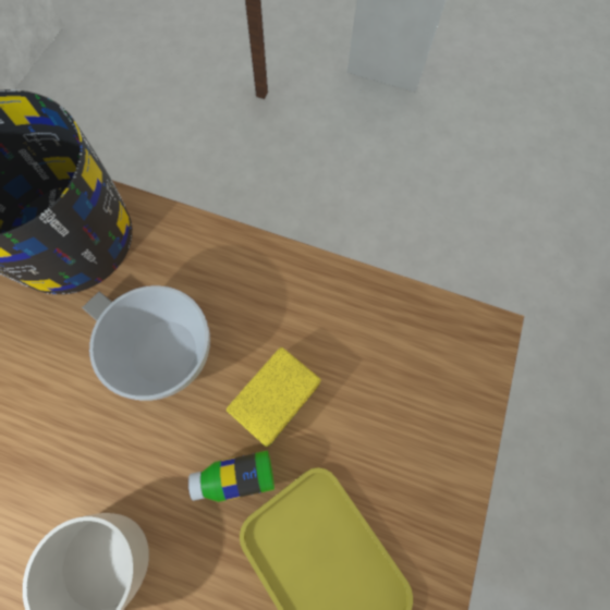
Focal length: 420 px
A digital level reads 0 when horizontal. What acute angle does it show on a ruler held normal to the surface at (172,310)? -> 33 deg.
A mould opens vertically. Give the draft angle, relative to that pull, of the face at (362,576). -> 90 deg.
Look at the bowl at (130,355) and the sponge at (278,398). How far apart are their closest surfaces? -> 54 mm.
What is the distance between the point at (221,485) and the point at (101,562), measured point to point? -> 170 mm.
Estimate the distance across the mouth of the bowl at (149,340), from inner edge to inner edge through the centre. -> 136 mm.
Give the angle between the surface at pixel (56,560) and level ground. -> 83 deg.
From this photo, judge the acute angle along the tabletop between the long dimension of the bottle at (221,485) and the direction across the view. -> 11 deg.
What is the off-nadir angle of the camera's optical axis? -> 20 deg.
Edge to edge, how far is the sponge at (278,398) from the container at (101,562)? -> 163 mm.
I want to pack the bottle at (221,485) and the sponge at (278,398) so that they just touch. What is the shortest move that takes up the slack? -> 5 mm.
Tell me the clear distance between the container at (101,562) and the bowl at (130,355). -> 127 mm.
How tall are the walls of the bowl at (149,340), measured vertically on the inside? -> 62 mm.
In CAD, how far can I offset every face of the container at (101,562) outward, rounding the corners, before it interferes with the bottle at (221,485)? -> 68 mm.
